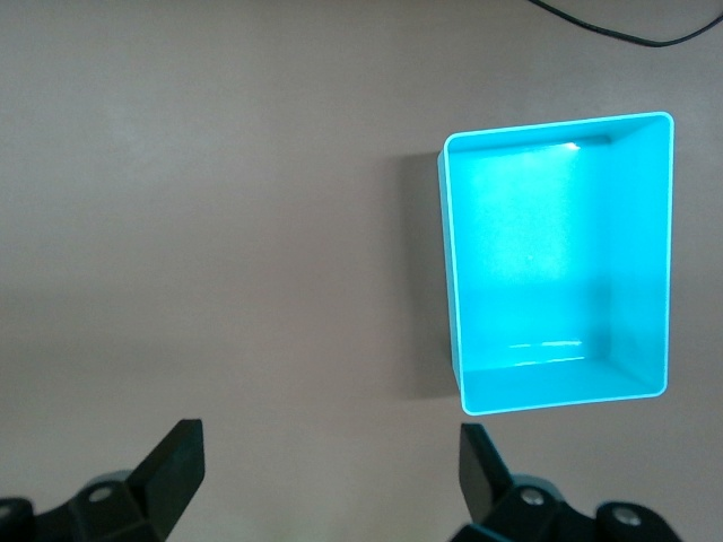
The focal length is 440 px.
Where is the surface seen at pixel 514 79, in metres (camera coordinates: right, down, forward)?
(0.186, -0.239, 0.537)

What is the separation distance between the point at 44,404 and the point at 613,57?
2.912ft

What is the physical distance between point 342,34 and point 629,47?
0.351m

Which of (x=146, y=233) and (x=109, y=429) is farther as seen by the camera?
(x=109, y=429)

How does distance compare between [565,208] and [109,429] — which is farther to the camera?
[109,429]

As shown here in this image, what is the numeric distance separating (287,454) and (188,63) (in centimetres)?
53.8

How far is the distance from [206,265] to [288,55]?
11.23 inches

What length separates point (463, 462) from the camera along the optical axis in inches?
5.56

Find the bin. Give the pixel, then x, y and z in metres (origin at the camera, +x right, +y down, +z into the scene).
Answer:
(557, 262), at (0.255, -0.014, 0.575)

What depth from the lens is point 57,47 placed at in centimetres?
52.8

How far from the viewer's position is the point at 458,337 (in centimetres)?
49.7

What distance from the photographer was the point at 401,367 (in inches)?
23.80

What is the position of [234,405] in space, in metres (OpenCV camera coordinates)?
(-0.183, 0.188, 0.614)

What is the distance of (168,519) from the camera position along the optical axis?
12.3 centimetres

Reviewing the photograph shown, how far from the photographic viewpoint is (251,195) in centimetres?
56.2

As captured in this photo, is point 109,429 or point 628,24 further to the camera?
point 109,429

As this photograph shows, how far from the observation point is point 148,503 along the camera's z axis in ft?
0.372

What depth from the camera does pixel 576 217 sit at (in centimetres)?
56.5
